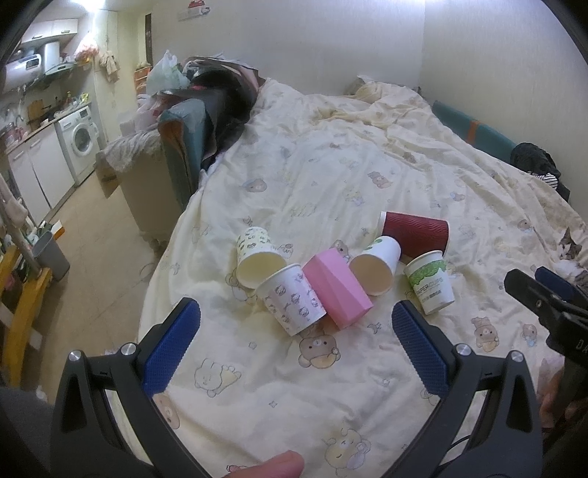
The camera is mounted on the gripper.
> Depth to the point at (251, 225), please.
Estimated at 39.0 cm.
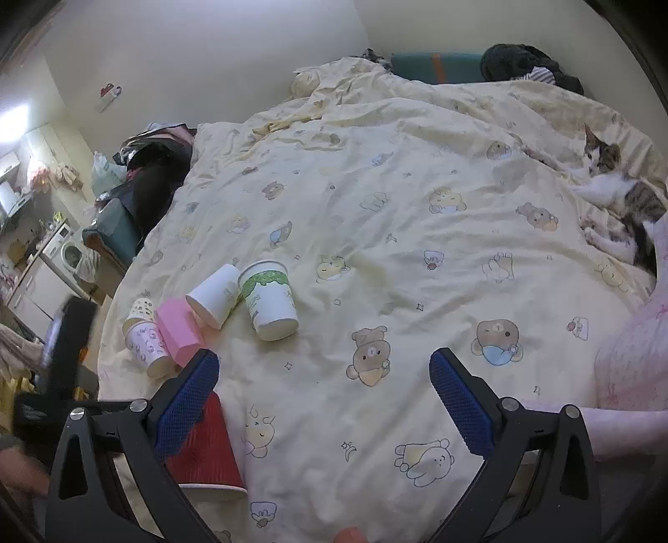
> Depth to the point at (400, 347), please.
Estimated at 25.2 cm.
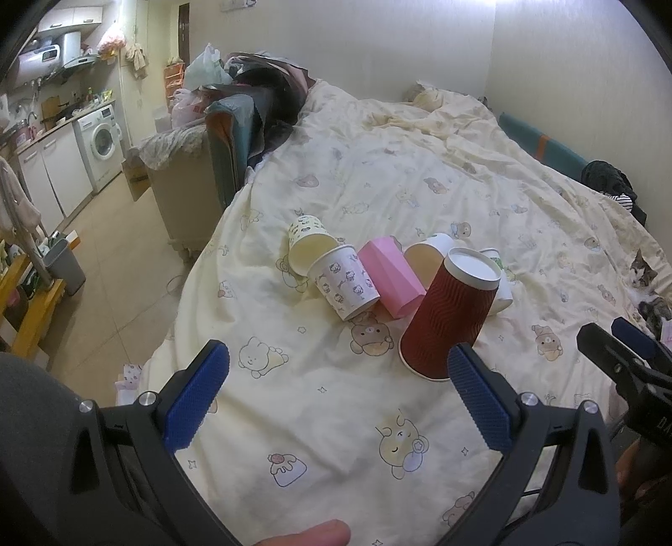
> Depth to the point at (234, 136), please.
Estimated at 48.9 cm.
